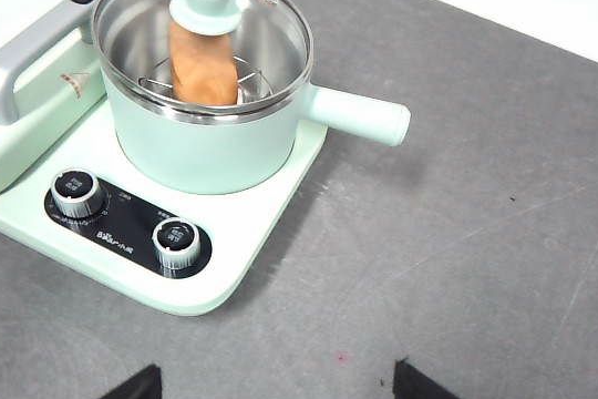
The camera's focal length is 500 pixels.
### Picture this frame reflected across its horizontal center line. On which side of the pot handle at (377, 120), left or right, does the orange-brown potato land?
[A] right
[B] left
B

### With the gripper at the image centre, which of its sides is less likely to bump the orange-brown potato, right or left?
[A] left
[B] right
B

